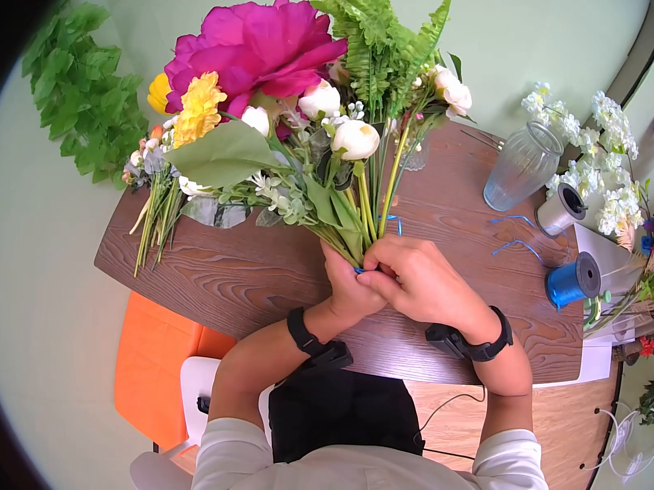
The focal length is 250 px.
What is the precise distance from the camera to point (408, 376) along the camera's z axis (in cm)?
32.5

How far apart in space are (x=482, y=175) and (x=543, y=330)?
353 millimetres

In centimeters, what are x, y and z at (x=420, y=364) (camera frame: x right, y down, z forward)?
(13.5, 18.1, 32.8)

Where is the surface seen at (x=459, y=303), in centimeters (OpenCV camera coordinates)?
(12.1, 5.4, 20.3)

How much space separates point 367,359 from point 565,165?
2.109ft

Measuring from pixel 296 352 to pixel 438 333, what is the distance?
0.179m

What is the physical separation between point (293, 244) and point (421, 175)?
0.936ft

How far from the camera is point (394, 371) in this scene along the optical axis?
329 millimetres

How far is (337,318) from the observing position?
0.301 m

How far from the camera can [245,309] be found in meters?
0.383

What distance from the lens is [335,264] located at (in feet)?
0.882

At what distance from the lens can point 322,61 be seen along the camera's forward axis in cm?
14.8

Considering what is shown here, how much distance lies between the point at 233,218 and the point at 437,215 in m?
0.354

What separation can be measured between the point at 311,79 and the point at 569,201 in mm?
520

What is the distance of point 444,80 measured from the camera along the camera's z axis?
0.176 meters

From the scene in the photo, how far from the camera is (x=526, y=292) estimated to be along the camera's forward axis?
0.349 metres

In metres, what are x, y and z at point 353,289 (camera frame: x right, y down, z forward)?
(0.028, 0.049, 0.273)

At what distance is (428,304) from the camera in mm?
208
